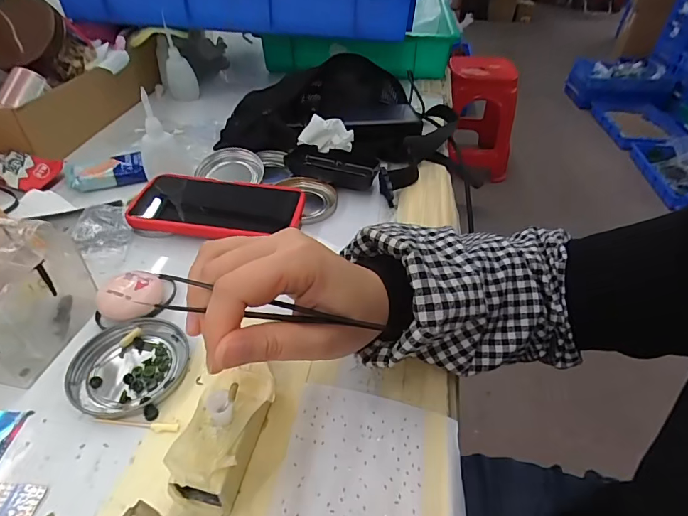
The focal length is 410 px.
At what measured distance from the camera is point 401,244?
25.3 centimetres

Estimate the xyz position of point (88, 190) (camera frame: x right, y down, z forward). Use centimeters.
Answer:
(-28.8, -7.6, 46.1)

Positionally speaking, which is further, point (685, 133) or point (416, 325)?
point (685, 133)

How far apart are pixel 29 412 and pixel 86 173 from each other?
0.933 ft

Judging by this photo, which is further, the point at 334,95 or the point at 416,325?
the point at 334,95

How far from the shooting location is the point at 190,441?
0.228m

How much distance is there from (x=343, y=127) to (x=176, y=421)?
0.366 meters

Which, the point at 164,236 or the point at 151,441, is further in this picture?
the point at 164,236

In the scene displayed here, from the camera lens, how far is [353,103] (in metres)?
0.644

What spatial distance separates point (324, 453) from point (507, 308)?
0.171 m

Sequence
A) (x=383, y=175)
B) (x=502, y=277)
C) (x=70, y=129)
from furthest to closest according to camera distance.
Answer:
(x=70, y=129)
(x=383, y=175)
(x=502, y=277)

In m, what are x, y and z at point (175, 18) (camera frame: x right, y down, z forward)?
(-0.251, -0.356, 0.609)

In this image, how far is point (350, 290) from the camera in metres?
0.220

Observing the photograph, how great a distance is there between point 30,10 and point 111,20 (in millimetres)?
149

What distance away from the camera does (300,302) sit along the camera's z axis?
0.721 ft

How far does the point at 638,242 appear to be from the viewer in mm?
356

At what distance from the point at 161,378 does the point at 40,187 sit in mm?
320

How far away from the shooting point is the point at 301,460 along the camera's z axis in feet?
0.829

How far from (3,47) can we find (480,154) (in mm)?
1881

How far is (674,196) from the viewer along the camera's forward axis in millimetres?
1820

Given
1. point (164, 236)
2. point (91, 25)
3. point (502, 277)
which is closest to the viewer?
point (502, 277)

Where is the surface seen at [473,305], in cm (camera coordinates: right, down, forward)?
(8.1, 3.0, 25.5)

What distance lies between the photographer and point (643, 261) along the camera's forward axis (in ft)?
1.173
